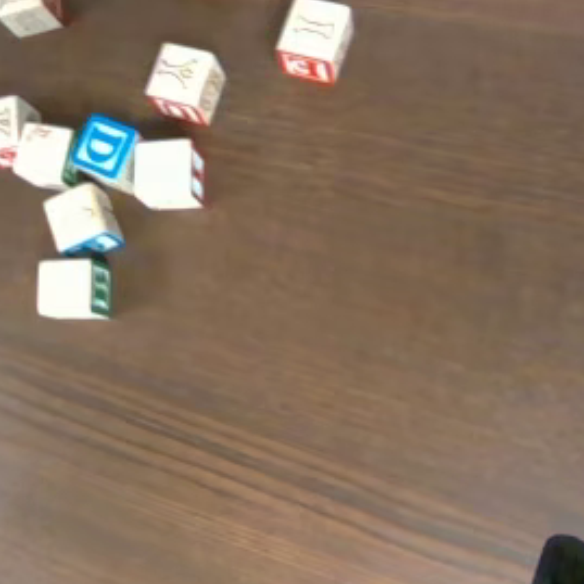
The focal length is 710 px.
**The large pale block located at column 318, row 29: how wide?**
~3.4 cm

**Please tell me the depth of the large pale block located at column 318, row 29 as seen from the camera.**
~36.2 cm

